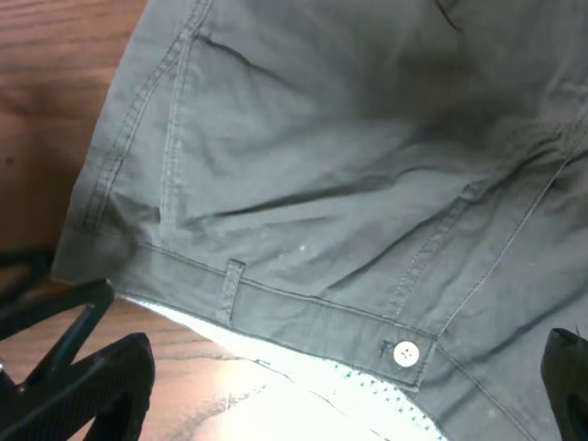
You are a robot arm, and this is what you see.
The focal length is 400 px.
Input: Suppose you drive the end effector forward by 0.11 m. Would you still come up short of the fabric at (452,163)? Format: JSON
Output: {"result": true}
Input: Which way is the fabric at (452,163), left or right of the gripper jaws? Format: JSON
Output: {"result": "right"}
